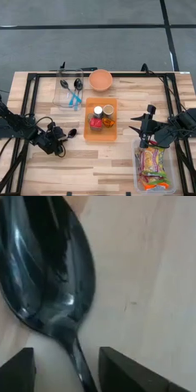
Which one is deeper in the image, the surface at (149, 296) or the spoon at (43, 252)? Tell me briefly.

I think the surface at (149, 296).

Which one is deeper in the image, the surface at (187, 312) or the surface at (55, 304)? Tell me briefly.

I think the surface at (187, 312).

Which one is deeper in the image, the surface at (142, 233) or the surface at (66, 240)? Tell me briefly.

I think the surface at (142, 233).

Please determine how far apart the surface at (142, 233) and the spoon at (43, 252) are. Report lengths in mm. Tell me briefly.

roughly 57 mm

